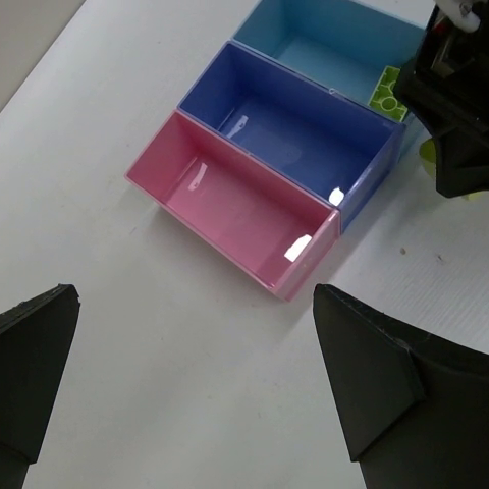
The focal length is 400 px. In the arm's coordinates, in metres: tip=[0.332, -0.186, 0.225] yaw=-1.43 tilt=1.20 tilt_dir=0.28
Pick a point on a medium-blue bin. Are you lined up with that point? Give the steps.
Medium-blue bin: pixel (328, 143)
Where the gripper would land, going straight down: (284, 334)
Error right in the image ≈ 0.051 m
Error up in the image ≈ 0.167 m
Image right, in the arm's axes = (cos(yaw), sin(yaw)) = (cos(-1.43), sin(-1.43)) = (0.140, -0.990)
Image up, in the arm's axes = (-sin(yaw), cos(yaw)) = (0.990, 0.140)
Move = error right × image right + error up × image up = 0.051 × (0.140, -0.990) + 0.167 × (0.990, 0.140) = (0.172, -0.027) m
Target = tip + move = (0.332, -0.186) + (0.172, -0.027) = (0.504, -0.213) m
Distance to move = √(0.172² + (-0.027)²) = 0.174 m
Lined up (within 0.02 m)? 0.174 ≥ 0.02, so no
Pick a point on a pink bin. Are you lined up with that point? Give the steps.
Pink bin: pixel (264, 223)
Where the gripper would land, going straight down: (284, 334)
Error right in the image ≈ -0.012 m
Error up in the image ≈ 0.100 m
Image right, in the arm's axes = (cos(yaw), sin(yaw)) = (cos(-1.43), sin(-1.43)) = (0.140, -0.990)
Image up, in the arm's axes = (-sin(yaw), cos(yaw)) = (0.990, 0.140)
Move = error right × image right + error up × image up = -0.012 × (0.140, -0.990) + 0.100 × (0.990, 0.140) = (0.097, 0.026) m
Target = tip + move = (0.332, -0.186) + (0.097, 0.026) = (0.429, -0.160) m
Distance to move = √(0.097² + 0.026²) = 0.100 m
Lined up (within 0.02 m)? 0.100 ≥ 0.02, so no
